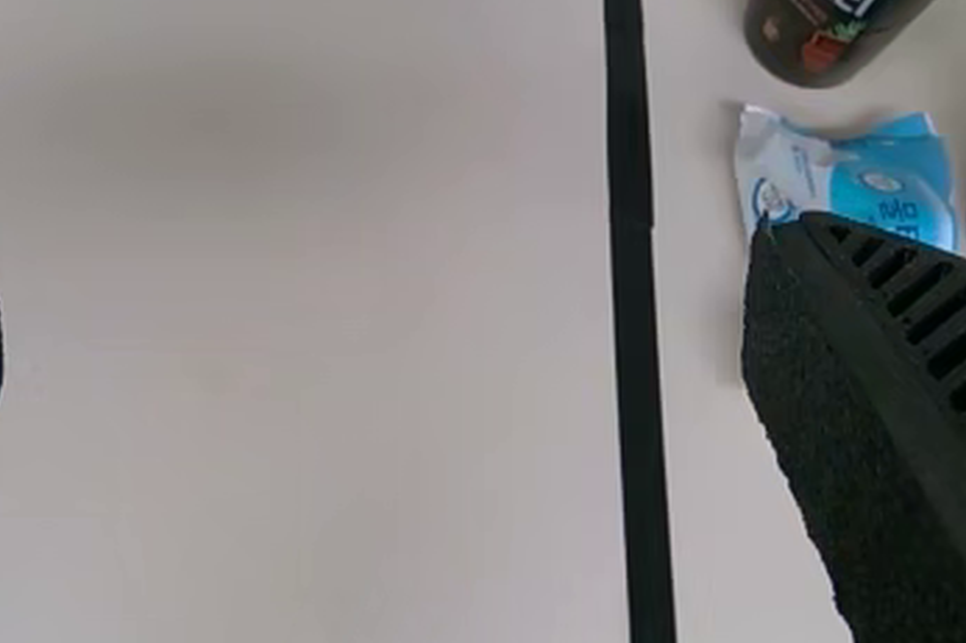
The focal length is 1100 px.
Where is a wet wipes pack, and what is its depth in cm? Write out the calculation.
Position in the image: (883, 176)
Edge pixels: (735, 172), (951, 183)
Size in pixels = sqrt((951 - 735)**2 + (183 - 172)**2) = 216 px
Actual size ~ 8.8 cm
Distance = focal length * actual size / size in pixels = 1100 * 8.8 / 216 = 44.8 cm
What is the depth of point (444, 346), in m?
0.45
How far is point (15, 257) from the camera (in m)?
0.45
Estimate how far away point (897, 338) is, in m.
0.09
